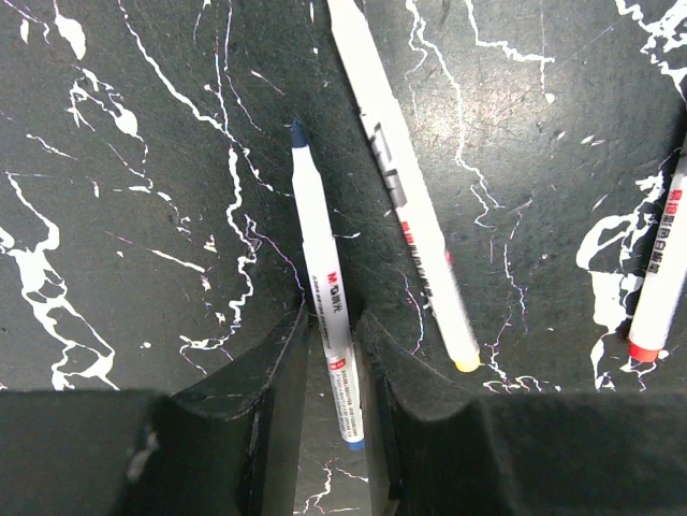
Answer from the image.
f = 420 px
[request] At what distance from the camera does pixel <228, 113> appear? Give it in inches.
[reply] 4.4 in.
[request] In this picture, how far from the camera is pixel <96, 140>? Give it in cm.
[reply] 11.4 cm.
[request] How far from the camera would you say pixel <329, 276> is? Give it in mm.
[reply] 131 mm.
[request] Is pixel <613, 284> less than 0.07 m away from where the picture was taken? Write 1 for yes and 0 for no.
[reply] 0
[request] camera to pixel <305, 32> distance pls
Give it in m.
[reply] 0.102 m.
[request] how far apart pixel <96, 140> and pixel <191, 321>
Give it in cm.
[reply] 6.6 cm.
